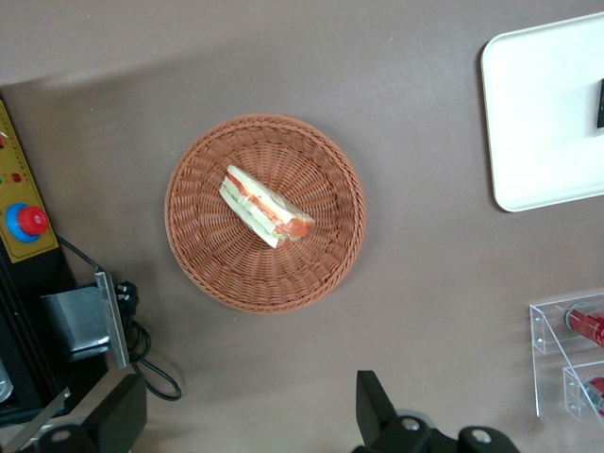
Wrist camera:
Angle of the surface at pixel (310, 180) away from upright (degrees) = 87
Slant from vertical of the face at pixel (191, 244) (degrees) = 39
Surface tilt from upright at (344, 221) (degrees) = 37
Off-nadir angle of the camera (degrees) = 10
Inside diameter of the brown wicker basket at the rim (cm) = 27.4
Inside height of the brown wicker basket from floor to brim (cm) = 4.3
